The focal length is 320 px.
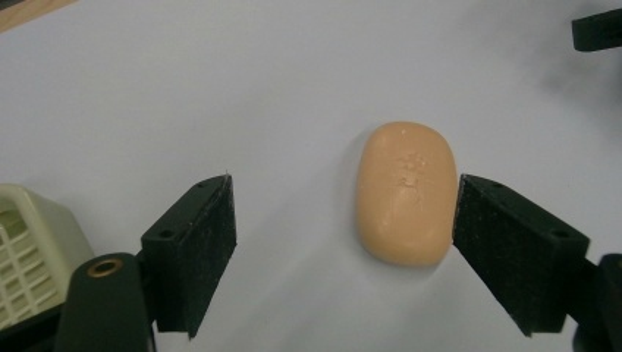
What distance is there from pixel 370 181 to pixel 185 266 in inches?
4.96

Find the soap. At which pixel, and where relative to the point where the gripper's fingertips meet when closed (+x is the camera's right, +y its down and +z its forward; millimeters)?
(405, 192), offset (41, 1, 58)

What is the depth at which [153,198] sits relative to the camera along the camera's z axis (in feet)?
0.64

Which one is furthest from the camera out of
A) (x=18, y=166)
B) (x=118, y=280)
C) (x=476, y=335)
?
(x=18, y=166)

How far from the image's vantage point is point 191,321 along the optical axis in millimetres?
71

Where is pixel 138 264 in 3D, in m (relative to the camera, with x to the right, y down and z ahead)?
(-0.036, 0.019, 0.067)

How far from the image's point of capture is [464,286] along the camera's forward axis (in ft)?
0.57

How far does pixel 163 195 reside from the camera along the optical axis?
0.647 ft

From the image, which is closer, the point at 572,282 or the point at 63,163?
the point at 572,282

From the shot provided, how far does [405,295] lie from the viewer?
0.561 ft

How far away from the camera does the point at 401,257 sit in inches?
6.52

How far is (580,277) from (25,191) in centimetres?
22.6

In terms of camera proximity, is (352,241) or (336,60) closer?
(352,241)

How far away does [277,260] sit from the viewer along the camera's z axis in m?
0.18

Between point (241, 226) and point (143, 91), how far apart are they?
0.444 feet

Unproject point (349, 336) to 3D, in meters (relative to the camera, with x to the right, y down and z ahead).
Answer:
(0.020, 0.081, 0.161)

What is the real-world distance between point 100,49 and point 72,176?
12.0cm

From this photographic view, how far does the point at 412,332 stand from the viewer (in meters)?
0.16
